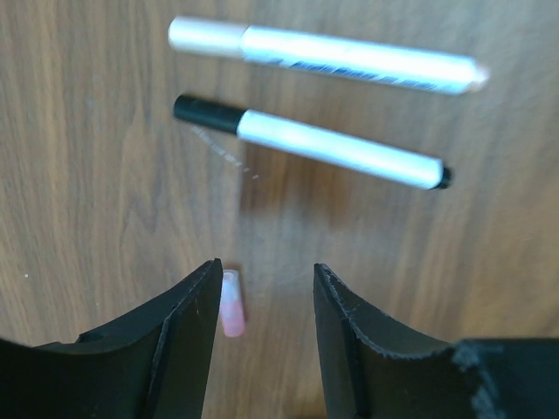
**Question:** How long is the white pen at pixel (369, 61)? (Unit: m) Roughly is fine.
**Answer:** ~0.13 meters

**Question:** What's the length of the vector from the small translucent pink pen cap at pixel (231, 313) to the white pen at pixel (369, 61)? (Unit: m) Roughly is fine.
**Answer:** ~0.14 meters

